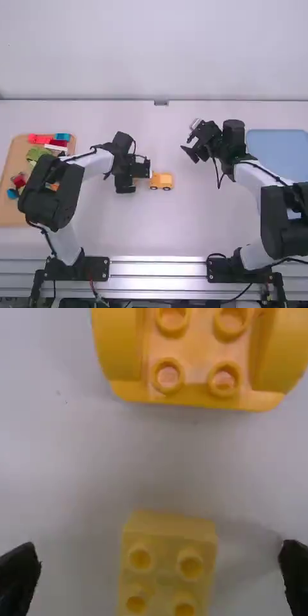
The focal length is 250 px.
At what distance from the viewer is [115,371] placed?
7.1 cm

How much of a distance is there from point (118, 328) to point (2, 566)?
75 millimetres

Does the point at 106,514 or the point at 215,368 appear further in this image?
the point at 106,514

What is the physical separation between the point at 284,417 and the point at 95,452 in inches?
2.84

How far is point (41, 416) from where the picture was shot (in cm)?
10.1

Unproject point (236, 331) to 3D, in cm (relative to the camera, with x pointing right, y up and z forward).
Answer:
(2.1, 3.3, 6.3)

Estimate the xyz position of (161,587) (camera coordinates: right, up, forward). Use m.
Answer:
(0.002, -0.042, 0.082)

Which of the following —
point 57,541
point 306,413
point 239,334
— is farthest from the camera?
point 57,541

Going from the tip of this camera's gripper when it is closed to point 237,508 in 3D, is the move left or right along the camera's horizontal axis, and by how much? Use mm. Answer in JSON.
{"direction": "right", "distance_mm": 31}

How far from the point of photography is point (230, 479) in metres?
0.10

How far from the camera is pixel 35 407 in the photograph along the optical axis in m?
0.10

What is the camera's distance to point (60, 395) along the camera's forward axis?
3.88 inches

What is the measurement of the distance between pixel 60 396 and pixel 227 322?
6.6 cm

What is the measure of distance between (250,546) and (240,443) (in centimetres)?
4.2

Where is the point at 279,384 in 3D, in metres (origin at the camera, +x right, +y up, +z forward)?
(0.034, 0.021, 0.067)

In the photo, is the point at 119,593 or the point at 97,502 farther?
the point at 97,502

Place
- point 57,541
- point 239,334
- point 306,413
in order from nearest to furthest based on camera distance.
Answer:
point 239,334, point 306,413, point 57,541

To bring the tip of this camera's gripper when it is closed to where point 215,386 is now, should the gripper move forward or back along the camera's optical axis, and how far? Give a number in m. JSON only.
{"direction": "back", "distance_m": 0.025}

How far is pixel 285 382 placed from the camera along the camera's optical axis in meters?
0.07

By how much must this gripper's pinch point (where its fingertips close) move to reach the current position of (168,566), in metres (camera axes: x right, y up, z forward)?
(0.002, 0.001, -0.013)

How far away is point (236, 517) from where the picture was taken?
0.322ft

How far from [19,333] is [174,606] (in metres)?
0.11

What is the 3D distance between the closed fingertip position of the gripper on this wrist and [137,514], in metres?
0.02

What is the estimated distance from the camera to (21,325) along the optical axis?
0.10m

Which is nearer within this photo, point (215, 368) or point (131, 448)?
point (215, 368)

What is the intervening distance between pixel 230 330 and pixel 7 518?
0.372 feet

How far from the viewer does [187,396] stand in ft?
0.24
